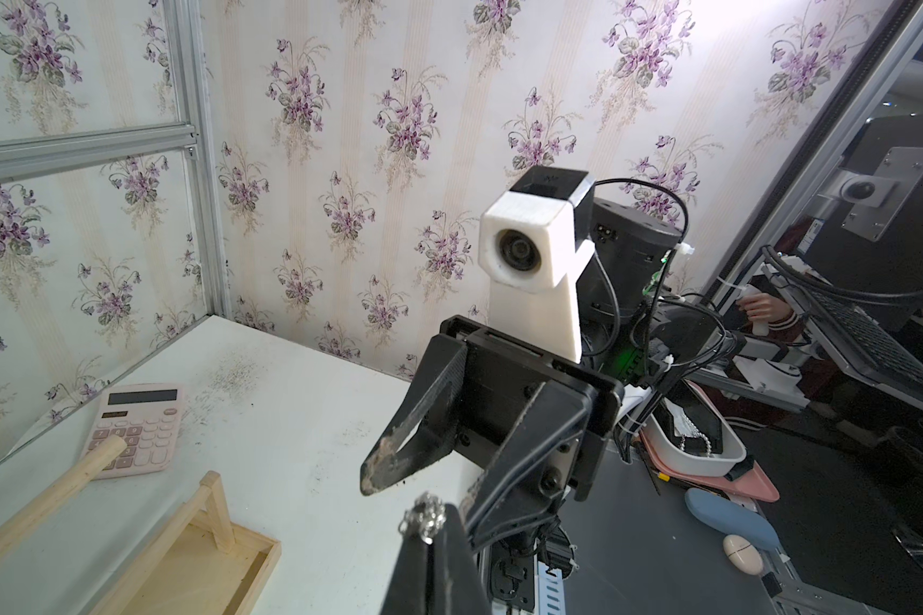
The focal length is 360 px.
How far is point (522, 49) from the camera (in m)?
0.57
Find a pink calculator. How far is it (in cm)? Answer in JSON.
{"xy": [140, 409], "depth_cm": 60.9}
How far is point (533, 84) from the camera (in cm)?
58.5
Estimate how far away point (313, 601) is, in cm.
47.8
